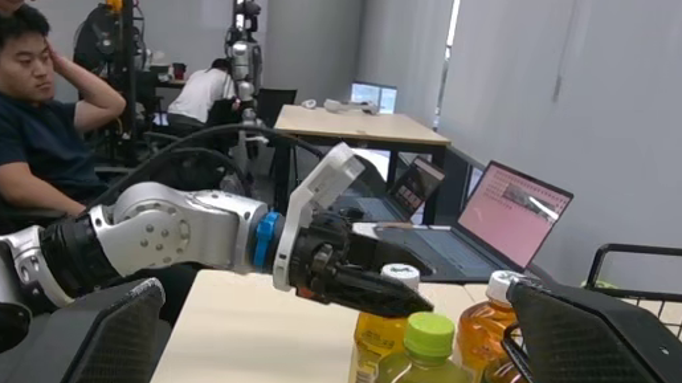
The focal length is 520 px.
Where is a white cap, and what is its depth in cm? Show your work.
Pixel: (405, 273)
Opposite edges: (384, 265), (418, 280)
Size in the image = √((418 − 384)² + (280 − 265)²) = 37 px
Actual size ≈ 2.9 cm
Depth = focal length × actual size / size in the image = 520 × 2.9 / 37 = 40.8 cm
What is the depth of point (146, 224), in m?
0.363
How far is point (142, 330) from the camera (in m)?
0.089
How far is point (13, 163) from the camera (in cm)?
118.0
